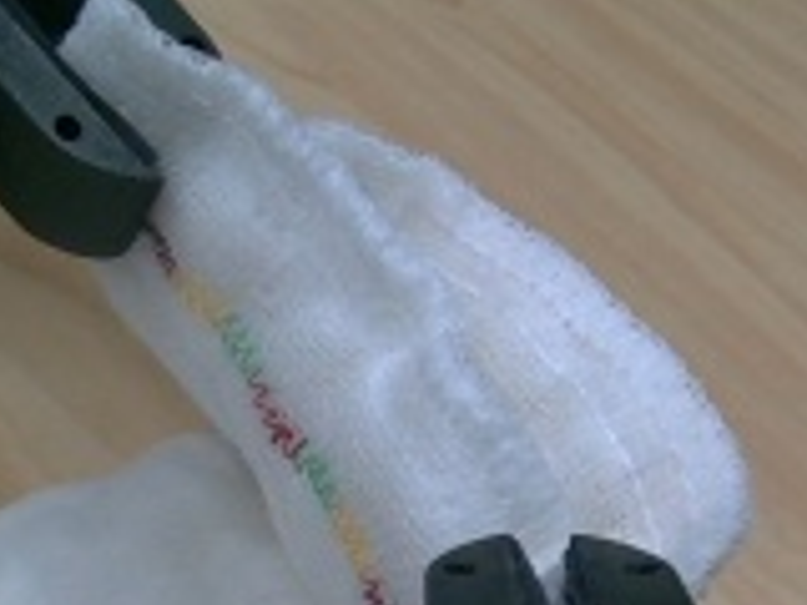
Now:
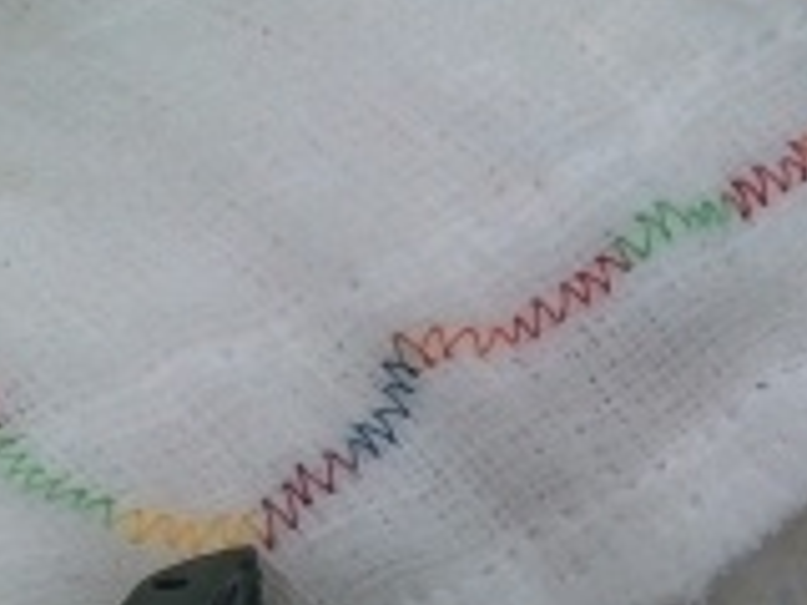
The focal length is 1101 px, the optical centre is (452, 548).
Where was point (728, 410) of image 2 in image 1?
hidden
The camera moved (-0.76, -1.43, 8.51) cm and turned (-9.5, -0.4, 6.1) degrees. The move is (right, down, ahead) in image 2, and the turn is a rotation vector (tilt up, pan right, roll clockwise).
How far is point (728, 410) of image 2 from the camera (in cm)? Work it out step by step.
Same point in image 1: hidden, so can't triangulate
Estimated depth ≈ 9.9 cm
